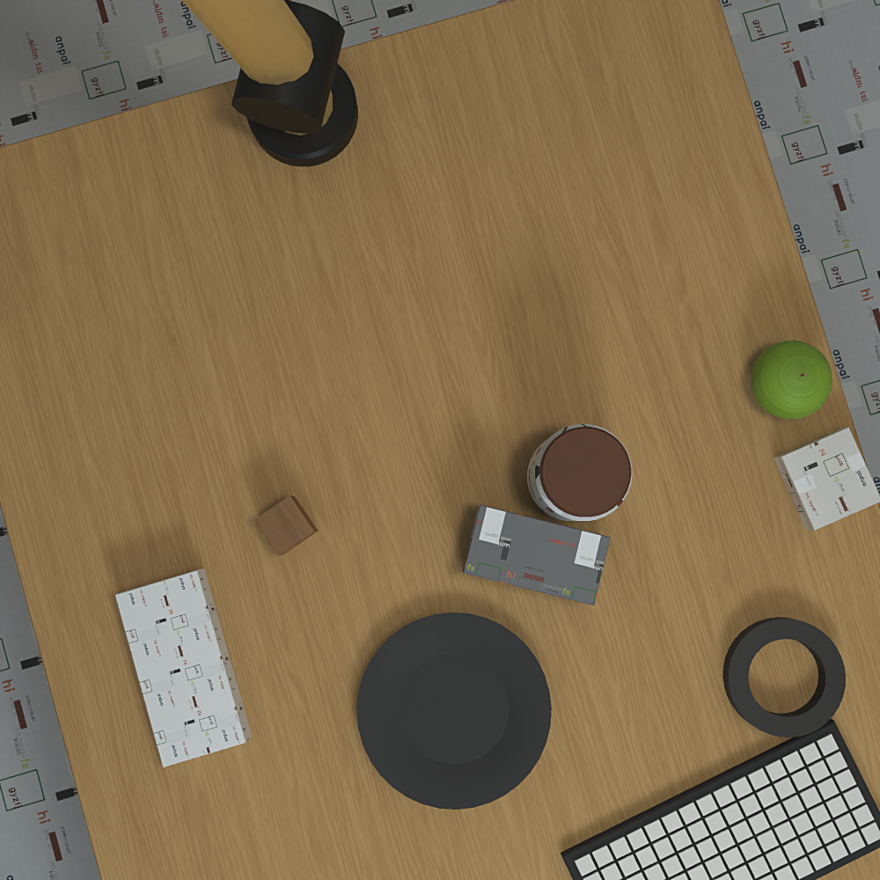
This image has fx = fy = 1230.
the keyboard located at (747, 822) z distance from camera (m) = 1.21
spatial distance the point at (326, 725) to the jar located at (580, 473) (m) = 0.37
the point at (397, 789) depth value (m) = 1.21
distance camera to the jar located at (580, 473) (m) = 1.11
